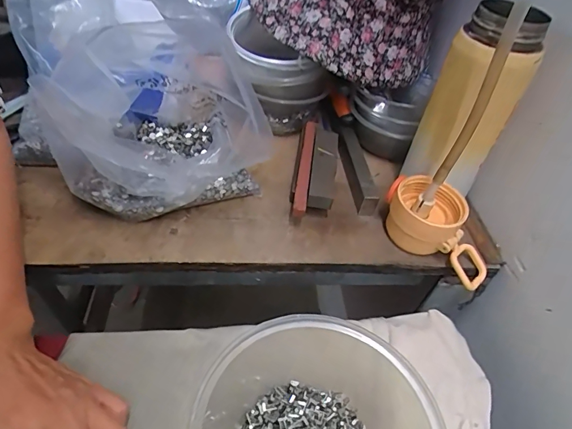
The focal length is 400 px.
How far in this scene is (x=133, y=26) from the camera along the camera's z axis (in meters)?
0.378

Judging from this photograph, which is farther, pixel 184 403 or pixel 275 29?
pixel 275 29

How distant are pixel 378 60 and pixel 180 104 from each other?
21.5cm

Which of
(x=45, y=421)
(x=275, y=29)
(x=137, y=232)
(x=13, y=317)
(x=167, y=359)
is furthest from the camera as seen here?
(x=275, y=29)

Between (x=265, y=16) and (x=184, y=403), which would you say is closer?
(x=184, y=403)

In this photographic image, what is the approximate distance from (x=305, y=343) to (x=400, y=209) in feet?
0.472

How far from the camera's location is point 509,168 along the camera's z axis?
41.1 centimetres

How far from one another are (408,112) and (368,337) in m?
0.249

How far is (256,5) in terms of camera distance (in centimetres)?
43.2

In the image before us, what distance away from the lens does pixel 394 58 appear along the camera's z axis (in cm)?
43.7

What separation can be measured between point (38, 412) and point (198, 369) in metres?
0.107

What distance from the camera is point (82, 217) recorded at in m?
0.361

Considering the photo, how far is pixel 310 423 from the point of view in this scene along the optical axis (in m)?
0.274

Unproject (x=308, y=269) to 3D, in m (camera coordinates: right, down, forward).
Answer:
(0.021, 0.051, 0.366)

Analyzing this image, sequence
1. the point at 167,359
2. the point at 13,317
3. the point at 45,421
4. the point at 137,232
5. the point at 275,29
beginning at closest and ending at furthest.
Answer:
1. the point at 45,421
2. the point at 13,317
3. the point at 167,359
4. the point at 137,232
5. the point at 275,29

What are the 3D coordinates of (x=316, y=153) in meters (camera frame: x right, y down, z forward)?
(0.033, -0.065, 0.422)

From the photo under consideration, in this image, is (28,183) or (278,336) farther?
(28,183)

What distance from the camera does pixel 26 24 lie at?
389 mm

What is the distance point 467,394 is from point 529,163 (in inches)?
9.11

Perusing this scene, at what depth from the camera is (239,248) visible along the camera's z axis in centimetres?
36.0

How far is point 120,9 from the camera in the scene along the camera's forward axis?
0.378 metres

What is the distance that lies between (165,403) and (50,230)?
7.03 inches

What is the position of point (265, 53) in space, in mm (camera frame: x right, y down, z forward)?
(-21, -171, 423)
